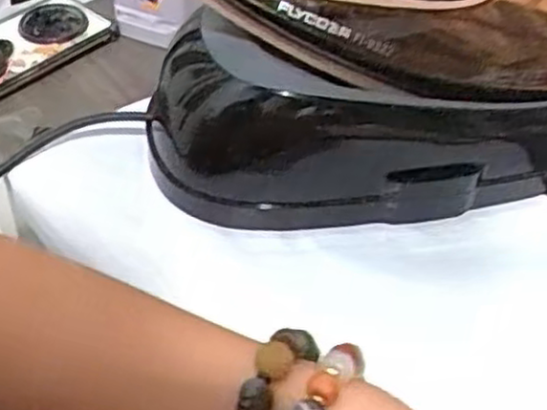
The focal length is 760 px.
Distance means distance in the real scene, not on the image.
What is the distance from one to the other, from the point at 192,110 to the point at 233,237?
8.1 cm

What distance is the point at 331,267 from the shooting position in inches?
17.91

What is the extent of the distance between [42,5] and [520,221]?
0.40 meters

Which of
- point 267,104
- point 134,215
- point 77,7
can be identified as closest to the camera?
point 267,104

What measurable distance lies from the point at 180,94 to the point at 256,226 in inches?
3.90

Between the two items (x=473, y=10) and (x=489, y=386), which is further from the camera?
(x=489, y=386)

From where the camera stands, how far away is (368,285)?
45.9cm

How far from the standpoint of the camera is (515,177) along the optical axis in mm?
470

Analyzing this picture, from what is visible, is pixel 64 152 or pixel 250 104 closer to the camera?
pixel 250 104

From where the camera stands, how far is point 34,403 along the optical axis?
0.971ft

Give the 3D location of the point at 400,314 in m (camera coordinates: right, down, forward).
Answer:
(0.075, 0.065, 0.469)

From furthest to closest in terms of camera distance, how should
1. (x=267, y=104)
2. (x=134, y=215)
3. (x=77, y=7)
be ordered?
(x=77, y=7) → (x=134, y=215) → (x=267, y=104)

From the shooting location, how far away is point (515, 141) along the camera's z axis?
1.547ft

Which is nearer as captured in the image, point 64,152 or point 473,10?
point 473,10

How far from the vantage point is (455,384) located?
1.631 feet

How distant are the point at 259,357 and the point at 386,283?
193mm

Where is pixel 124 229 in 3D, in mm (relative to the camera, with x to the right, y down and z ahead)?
(-94, 16, 475)

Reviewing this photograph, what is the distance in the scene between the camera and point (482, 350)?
0.49 metres

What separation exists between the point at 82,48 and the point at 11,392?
347mm

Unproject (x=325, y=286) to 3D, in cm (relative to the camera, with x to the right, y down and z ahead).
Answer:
(3.0, 4.8, 45.9)

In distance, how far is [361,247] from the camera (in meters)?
0.46

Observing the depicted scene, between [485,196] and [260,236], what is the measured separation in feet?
0.45

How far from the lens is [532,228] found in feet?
1.55
